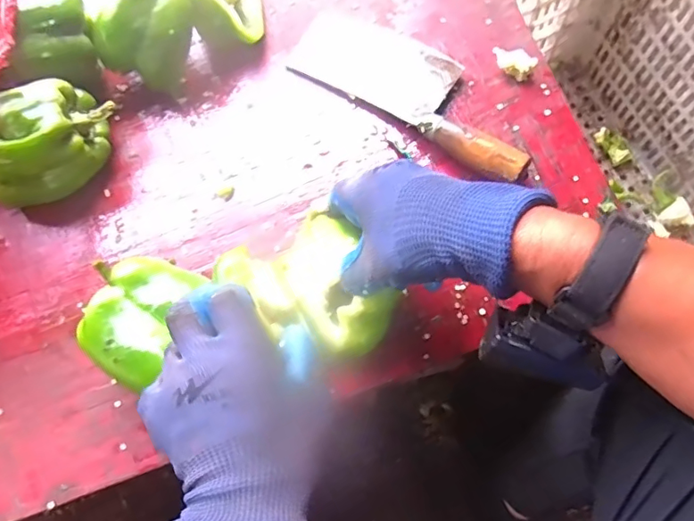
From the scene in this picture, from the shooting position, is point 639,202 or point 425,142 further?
point 639,202

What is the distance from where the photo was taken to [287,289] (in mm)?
420

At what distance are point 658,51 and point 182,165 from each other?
0.636 meters

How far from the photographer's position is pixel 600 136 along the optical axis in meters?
0.811

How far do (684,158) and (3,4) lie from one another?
807 millimetres

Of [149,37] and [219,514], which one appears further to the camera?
[149,37]

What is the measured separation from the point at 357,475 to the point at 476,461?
0.173 m

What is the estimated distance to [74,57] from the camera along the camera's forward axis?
1.551 feet

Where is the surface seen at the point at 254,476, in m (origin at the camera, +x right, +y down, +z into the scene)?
(-0.047, 0.110, 0.259)

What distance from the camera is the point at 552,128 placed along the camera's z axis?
0.473 metres

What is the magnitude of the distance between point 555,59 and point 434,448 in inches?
25.30

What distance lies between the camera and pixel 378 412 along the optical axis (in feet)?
2.435

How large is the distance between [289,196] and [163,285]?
14.3 cm

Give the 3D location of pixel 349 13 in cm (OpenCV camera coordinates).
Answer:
(0.4, -24.0, 52.7)

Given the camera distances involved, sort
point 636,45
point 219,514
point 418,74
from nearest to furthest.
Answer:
point 219,514 → point 418,74 → point 636,45

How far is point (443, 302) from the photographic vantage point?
428mm

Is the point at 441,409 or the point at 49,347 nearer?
the point at 49,347

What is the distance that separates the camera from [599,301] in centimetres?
26.0

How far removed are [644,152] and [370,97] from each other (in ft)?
1.760

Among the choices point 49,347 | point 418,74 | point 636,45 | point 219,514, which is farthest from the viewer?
point 636,45

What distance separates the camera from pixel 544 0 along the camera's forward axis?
71.8 centimetres

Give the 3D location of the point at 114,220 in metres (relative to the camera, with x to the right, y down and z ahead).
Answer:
(-0.204, -0.034, 0.475)

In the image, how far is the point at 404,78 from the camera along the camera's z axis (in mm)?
498
